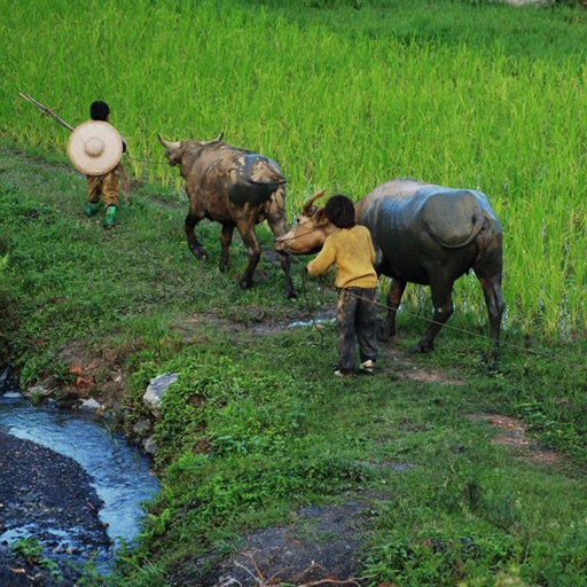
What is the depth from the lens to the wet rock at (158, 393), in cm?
1559.9
